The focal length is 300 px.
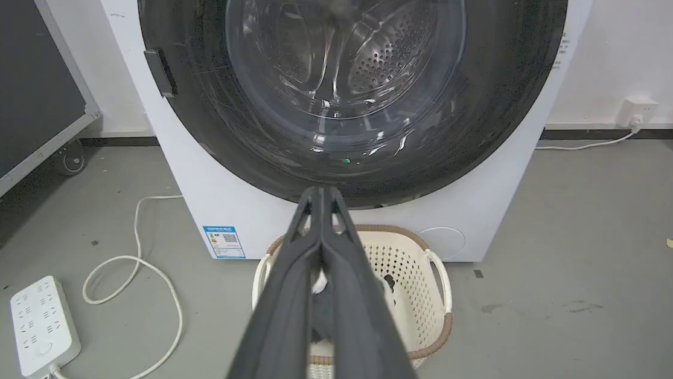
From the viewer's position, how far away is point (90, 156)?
1.129 m

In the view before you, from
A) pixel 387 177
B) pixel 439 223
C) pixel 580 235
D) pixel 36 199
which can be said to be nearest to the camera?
pixel 387 177

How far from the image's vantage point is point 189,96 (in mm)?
394

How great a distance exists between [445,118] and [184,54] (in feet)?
1.167

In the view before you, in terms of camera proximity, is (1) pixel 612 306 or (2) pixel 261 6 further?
(1) pixel 612 306

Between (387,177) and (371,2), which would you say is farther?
(387,177)

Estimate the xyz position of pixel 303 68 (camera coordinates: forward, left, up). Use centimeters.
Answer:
(43.3, 5.0, 18.1)

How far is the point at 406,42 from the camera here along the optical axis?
406 mm

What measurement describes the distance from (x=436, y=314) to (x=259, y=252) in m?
0.380

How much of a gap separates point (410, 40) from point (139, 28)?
1.187 feet

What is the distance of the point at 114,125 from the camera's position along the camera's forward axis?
1098 millimetres

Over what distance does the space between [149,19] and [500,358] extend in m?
0.750

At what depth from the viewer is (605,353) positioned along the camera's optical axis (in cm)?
52.8

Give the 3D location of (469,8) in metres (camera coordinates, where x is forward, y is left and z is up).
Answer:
(0.344, -0.161, 0.218)

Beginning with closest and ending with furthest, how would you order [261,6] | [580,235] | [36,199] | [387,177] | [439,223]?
[261,6] < [387,177] < [439,223] < [580,235] < [36,199]

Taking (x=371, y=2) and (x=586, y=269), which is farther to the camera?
(x=586, y=269)

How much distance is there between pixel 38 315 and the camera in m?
0.595

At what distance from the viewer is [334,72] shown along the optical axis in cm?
44.0

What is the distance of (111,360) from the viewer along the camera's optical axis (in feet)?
1.802

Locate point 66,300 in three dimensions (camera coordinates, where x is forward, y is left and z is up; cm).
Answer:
(64.3, 62.2, -25.5)

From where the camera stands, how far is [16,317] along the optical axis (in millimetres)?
593

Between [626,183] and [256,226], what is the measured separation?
107.4 cm

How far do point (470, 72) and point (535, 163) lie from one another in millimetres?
752
